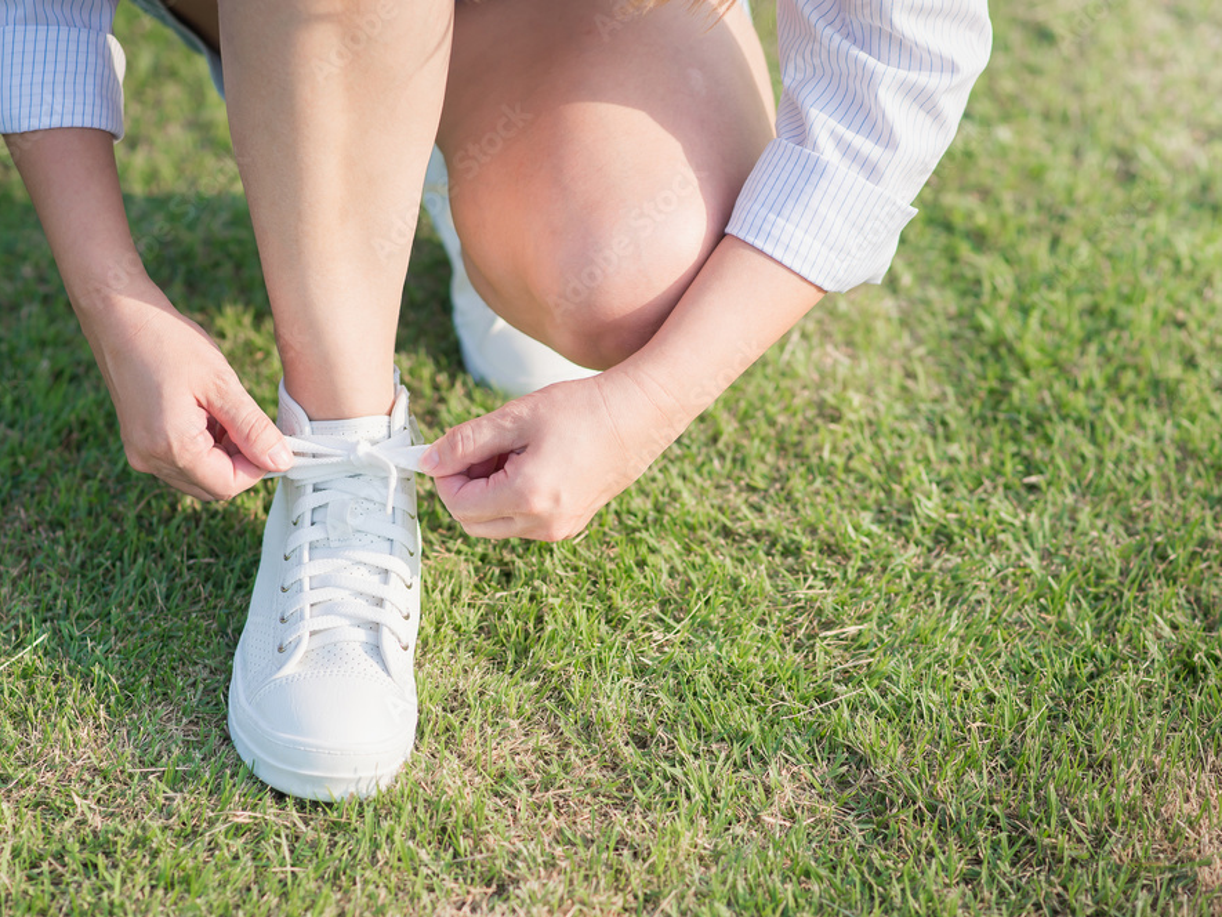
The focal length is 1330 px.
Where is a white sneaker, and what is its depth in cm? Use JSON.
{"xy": [333, 612], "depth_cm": 70.9}
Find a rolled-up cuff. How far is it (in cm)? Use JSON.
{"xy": [36, 80], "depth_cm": 70.0}
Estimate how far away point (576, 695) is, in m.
0.739
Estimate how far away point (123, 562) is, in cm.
79.1
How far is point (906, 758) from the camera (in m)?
0.713
